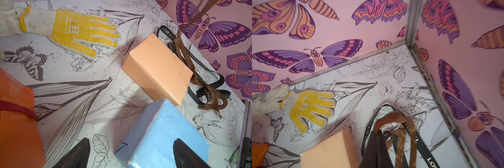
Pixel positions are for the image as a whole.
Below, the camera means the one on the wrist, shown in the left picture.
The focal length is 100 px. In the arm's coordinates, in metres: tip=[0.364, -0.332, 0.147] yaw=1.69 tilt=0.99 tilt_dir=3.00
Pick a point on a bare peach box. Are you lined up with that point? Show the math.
Bare peach box: at (156, 67)
Where the gripper would land if lowered vertically: (108, 143)
Offset right in the image ≈ 0.090 m
Offset up in the image ≈ 0.155 m
Image right, in the arm's axes = (cos(yaw), sin(yaw)) = (cos(1.69), sin(1.69)) = (-0.119, 0.993)
Image up, in the arm's axes = (-sin(yaw), cos(yaw)) = (-0.993, -0.119)
Move = offset right × image right + offset up × image up = 0.090 × (-0.119, 0.993) + 0.155 × (-0.993, -0.119) = (-0.165, 0.071) m
New position = tip + move = (0.364, -0.332) + (-0.165, 0.071) = (0.199, -0.261) m
Length of the move = √((-0.165)² + 0.071²) = 0.180 m
Lined up (within 0.02 m)? 0.180 ≥ 0.02, so no
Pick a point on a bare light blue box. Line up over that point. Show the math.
Bare light blue box: at (163, 138)
Where the gripper would land if lowered vertically: (108, 143)
Offset right in the image ≈ 0.077 m
Offset up in the image ≈ 0.006 m
Image right, in the arm's axes = (cos(yaw), sin(yaw)) = (cos(1.69), sin(1.69)) = (-0.119, 0.993)
Image up, in the arm's axes = (-sin(yaw), cos(yaw)) = (-0.993, -0.119)
Move = offset right × image right + offset up × image up = 0.077 × (-0.119, 0.993) + 0.006 × (-0.993, -0.119) = (-0.015, 0.076) m
New position = tip + move = (0.364, -0.332) + (-0.015, 0.076) = (0.349, -0.256) m
Length of the move = √((-0.015)² + 0.076²) = 0.077 m
Lined up already (within 0.02 m)? 0.077 ≥ 0.02, so no
